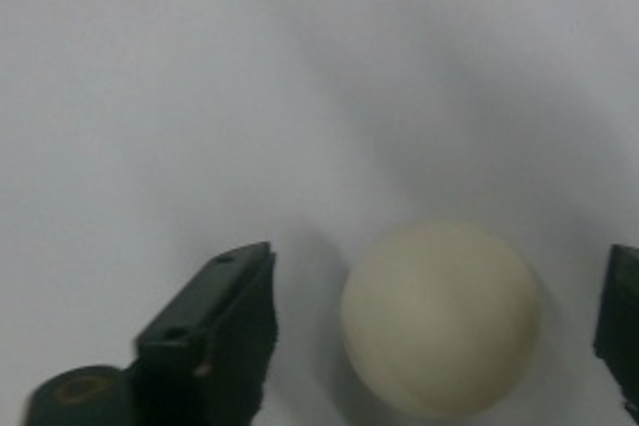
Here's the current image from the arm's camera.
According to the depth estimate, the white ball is 96 millimeters from the camera.
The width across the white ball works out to 40 millimeters.
